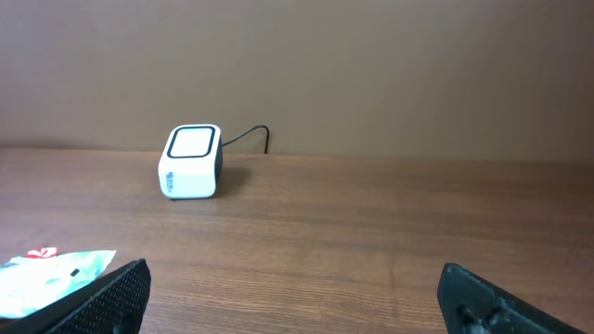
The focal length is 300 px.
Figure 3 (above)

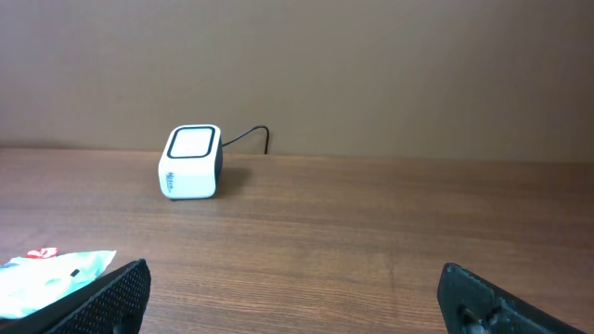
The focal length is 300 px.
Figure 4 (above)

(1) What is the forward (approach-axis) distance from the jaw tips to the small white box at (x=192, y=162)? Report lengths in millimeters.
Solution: about 358 mm
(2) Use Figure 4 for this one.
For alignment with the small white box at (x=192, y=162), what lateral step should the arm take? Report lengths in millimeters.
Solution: 162 mm left
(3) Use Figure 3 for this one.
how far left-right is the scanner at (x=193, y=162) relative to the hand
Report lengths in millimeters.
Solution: 160 mm left
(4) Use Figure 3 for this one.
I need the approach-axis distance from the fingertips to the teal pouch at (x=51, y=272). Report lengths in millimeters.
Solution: about 151 mm
